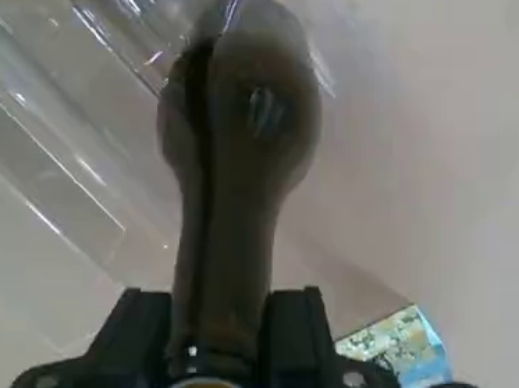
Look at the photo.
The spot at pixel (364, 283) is 0.0 cm above the work surface.
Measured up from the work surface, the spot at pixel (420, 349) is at 4.9 cm.
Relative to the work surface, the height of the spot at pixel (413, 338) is 3.5 cm.
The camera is 41.9 cm above the work surface.
